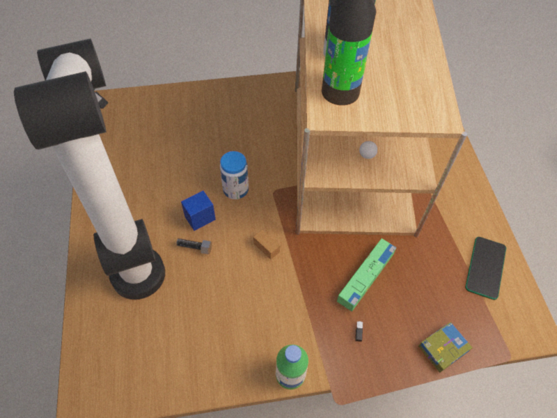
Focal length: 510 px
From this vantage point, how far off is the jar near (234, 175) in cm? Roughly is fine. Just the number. 124
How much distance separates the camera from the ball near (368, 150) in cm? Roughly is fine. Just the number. 113
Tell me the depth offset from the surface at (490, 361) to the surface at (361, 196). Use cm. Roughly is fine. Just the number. 21
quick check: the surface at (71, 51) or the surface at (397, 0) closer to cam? surface at (71, 51)
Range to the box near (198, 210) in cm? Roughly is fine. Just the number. 123
